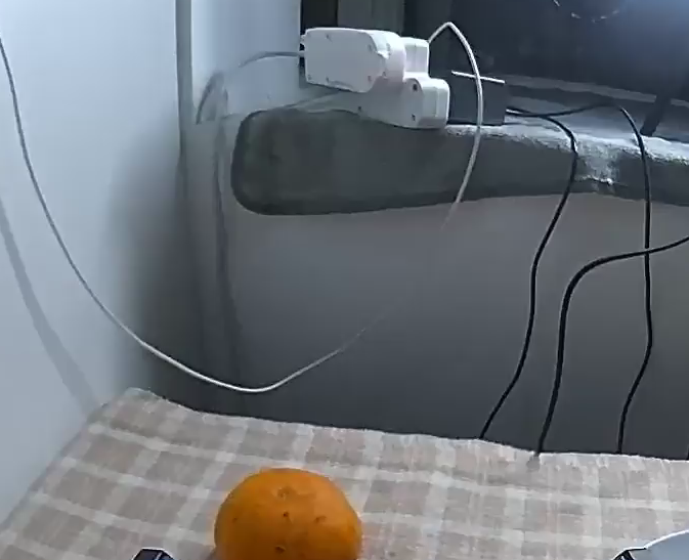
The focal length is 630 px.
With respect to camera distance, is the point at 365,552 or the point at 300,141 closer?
the point at 365,552

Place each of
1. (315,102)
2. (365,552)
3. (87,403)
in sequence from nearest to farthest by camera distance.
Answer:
(365,552)
(87,403)
(315,102)

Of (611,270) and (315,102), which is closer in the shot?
(611,270)

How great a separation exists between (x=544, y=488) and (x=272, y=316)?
312 millimetres

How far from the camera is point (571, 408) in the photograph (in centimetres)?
54.0

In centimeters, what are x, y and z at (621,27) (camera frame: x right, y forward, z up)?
(53.1, 109.7, 52.5)

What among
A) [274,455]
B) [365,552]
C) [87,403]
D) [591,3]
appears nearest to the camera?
[365,552]

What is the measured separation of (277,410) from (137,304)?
19.3 centimetres

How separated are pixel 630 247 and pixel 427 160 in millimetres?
180

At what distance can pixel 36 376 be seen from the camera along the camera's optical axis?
384 millimetres

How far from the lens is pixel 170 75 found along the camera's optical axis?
52.0 centimetres

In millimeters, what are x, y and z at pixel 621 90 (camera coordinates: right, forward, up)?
(541, 1140, 399)

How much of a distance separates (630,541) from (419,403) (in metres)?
0.277

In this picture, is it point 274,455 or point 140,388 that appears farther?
point 140,388

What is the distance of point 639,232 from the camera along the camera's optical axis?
473 millimetres

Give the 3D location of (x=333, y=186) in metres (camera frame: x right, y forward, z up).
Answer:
(-0.010, 0.531, 0.079)

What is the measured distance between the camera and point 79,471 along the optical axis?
1.258 feet

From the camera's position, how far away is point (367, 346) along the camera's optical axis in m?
0.573

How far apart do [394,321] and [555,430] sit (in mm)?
182

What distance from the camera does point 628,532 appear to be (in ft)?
1.075

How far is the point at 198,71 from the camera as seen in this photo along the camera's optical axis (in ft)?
1.791

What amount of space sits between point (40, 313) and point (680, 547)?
0.413 meters

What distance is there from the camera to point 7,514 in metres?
0.343
